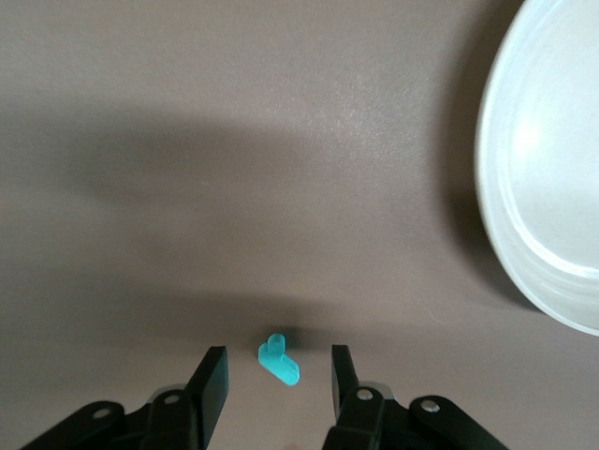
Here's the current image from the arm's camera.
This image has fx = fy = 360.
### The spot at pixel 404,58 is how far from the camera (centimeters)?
16.4cm

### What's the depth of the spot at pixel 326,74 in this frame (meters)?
0.163m

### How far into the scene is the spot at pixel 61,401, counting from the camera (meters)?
0.188m

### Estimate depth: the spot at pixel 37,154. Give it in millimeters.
158mm

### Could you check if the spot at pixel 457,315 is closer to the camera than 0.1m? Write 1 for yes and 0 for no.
0

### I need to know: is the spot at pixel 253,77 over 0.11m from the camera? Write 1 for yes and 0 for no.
1

